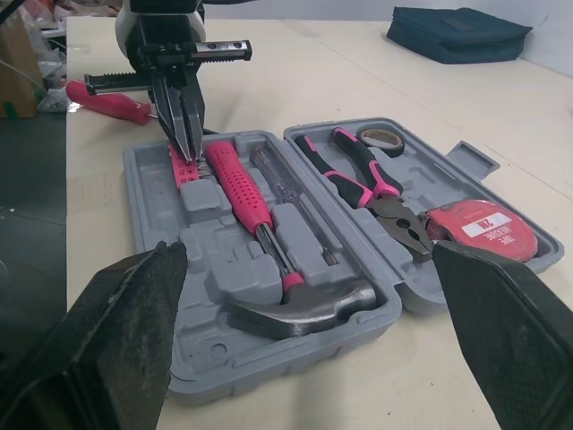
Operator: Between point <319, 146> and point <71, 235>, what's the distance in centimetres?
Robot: 20.0 cm.
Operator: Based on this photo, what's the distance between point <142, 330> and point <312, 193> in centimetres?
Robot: 17.9 cm.
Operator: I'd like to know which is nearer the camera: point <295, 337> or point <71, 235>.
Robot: Point <295, 337>.
